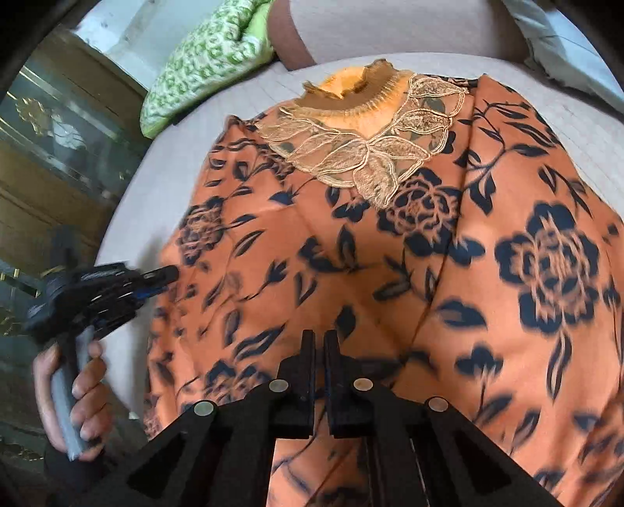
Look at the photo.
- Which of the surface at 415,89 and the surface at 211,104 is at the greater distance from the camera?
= surface at 211,104
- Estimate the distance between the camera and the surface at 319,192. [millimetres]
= 190
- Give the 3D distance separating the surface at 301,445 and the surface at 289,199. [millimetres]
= 186
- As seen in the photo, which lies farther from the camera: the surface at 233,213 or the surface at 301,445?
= surface at 233,213
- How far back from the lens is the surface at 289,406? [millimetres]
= 74
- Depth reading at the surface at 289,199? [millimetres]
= 198
